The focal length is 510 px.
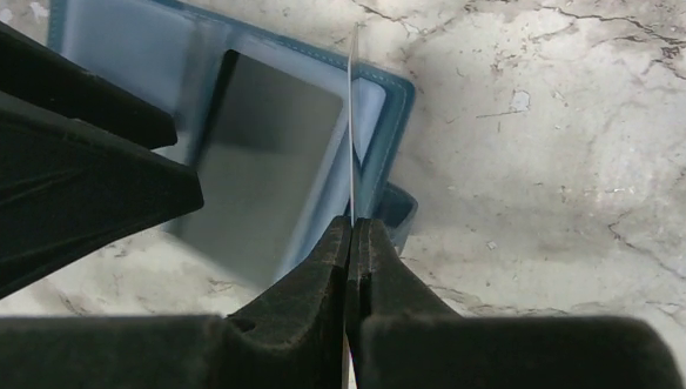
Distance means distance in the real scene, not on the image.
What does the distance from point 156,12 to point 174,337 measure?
0.20 meters

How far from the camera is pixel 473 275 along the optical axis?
8.21 inches

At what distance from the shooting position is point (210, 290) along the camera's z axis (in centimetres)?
25.0

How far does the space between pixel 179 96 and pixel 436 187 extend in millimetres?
111

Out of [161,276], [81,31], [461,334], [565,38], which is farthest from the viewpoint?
[161,276]

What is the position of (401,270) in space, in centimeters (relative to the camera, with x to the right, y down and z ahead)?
(1.2, 1.5, 10.2)

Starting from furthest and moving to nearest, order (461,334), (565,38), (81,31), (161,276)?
(161,276) > (81,31) > (565,38) > (461,334)

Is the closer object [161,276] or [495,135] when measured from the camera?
[495,135]

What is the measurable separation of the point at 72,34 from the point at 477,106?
17.2 centimetres

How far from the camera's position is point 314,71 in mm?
192

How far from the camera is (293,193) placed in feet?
0.68

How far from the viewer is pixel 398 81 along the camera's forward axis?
190 millimetres

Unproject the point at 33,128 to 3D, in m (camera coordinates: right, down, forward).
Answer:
(-0.077, -0.017, 0.131)

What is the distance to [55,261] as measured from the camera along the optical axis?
5.78 inches

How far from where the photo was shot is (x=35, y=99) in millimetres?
176

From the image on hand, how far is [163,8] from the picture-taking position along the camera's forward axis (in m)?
0.20

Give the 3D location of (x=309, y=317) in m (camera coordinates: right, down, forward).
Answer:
(-0.005, 0.018, 0.078)

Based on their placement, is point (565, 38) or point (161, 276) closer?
point (565, 38)

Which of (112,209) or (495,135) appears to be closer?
(112,209)

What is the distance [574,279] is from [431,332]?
7.32 inches

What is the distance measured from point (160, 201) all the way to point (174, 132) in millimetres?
51

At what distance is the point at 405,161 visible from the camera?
203mm

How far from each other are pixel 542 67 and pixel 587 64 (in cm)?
1.6
